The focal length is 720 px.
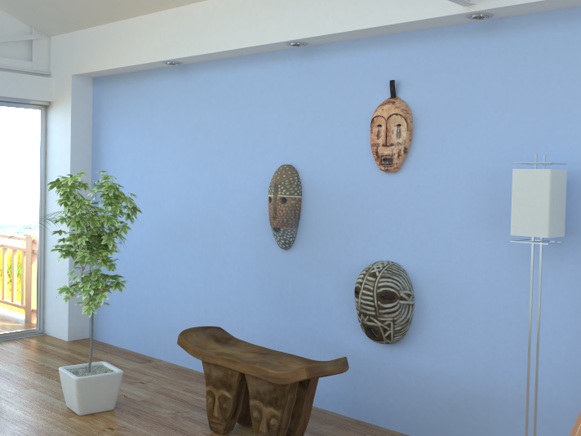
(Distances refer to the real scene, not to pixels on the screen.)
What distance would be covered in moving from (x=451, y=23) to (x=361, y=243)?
1306mm

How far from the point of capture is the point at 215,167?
16.4 feet

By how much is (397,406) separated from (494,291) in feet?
2.93

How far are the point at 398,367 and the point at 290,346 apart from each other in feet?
2.67

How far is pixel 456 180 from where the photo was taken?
376 centimetres

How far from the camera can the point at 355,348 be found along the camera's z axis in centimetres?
423

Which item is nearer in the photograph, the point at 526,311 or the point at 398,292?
the point at 526,311

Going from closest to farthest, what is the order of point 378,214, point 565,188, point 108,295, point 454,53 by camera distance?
point 565,188 < point 454,53 < point 378,214 < point 108,295

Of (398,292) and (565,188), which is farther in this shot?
(398,292)

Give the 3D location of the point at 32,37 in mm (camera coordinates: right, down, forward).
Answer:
(-2156, -1502, 5975)

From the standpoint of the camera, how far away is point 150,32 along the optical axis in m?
5.16

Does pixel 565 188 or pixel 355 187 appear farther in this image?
pixel 355 187

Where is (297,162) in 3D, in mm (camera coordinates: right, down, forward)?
(43, -343, 4499)

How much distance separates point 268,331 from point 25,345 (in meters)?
2.29

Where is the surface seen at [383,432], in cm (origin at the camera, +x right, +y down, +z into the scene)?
(51, 118, 403)

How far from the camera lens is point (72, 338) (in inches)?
237

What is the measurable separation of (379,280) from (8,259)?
353 cm

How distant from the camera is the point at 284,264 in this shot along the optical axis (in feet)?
15.1

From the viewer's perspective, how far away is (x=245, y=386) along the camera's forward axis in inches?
153

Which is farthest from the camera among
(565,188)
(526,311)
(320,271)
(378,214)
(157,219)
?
(157,219)

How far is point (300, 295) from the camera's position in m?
4.50

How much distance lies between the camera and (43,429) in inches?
154

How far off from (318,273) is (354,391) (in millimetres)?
723
